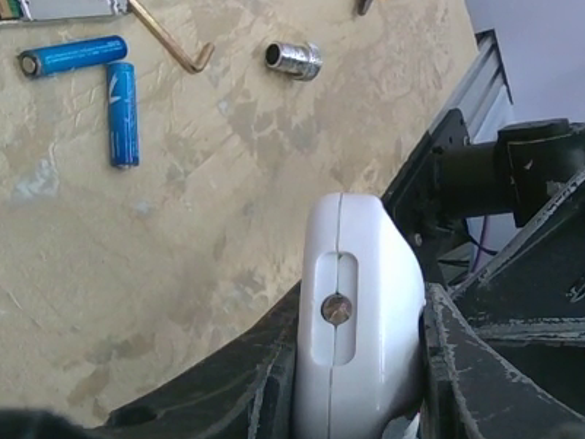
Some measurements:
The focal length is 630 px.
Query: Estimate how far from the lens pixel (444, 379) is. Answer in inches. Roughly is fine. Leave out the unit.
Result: 3
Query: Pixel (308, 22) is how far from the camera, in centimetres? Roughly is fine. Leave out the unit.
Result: 40
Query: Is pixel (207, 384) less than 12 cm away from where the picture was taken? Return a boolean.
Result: True
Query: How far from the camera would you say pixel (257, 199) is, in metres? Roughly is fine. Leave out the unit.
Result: 0.34
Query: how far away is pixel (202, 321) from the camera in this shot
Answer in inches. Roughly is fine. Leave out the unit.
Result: 12
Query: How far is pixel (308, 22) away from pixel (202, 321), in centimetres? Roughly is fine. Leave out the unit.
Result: 21
